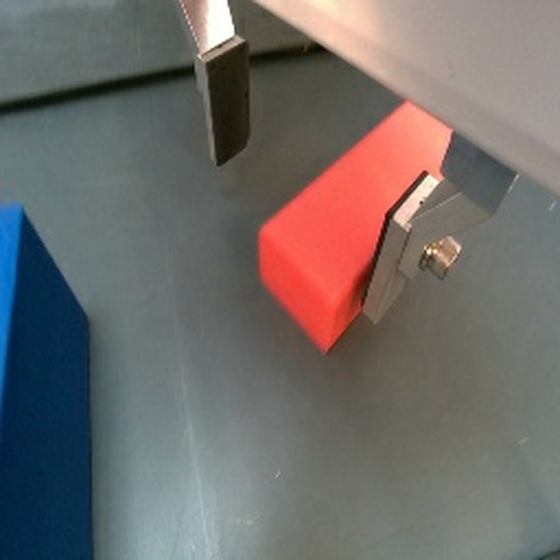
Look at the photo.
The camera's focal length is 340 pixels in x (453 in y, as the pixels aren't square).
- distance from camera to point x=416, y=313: 6 in
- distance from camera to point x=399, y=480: 5 in
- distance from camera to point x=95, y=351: 6 in
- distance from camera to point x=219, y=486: 5 in
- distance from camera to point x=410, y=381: 5 in
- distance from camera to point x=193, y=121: 8 in
